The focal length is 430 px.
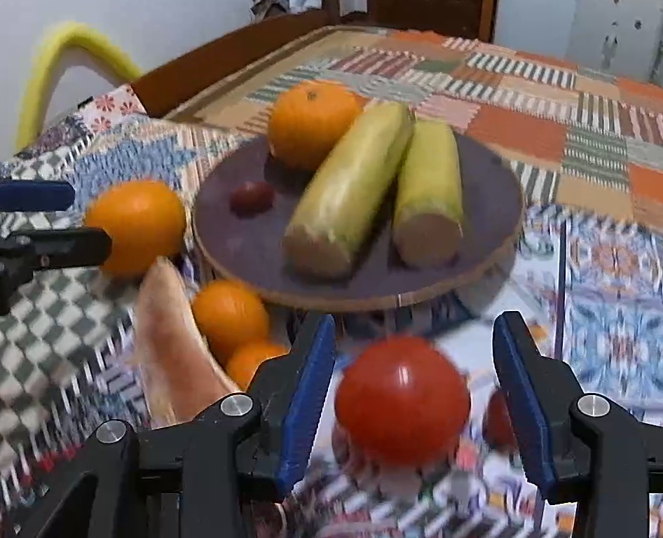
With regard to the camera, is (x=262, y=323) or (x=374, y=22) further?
(x=374, y=22)

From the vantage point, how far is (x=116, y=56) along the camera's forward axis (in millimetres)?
1201

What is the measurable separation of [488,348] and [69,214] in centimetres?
31.0

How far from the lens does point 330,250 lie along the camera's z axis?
19.6 centimetres

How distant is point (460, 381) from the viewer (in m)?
0.14

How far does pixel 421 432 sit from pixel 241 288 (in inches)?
3.75

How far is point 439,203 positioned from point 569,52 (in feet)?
5.39

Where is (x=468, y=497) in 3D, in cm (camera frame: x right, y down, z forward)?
(4.7, 8.8, 14.2)

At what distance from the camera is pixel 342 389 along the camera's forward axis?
0.15 metres

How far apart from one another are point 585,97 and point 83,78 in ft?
4.83

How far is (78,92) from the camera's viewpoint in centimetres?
116.2

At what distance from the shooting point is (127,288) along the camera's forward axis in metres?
0.23

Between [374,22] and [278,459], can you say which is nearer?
[278,459]

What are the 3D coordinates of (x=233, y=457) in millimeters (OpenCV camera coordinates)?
(-19, 34, 71)

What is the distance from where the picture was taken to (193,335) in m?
0.16

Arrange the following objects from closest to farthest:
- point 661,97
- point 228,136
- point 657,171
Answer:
point 228,136, point 657,171, point 661,97

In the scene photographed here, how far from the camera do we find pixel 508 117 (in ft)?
2.45
